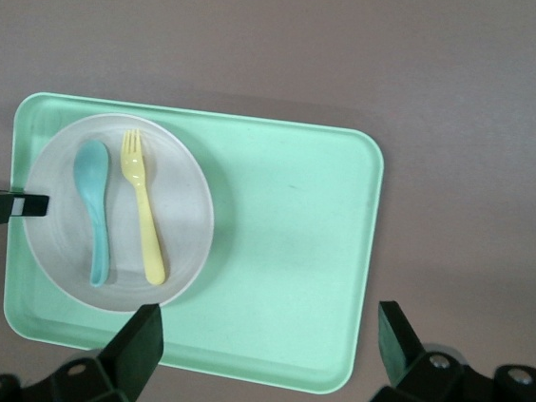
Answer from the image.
Q: If the arm jogs its gripper a bit to the right in the camera image, does that move it away from or toward the fork @ (143, 213)? Return JSON.
A: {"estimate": "away from"}
Q: Camera's-eye view: which sideways move, left or right, would carry the gripper clear of the fork @ (143, 213)? Return JSON.
A: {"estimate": "right"}
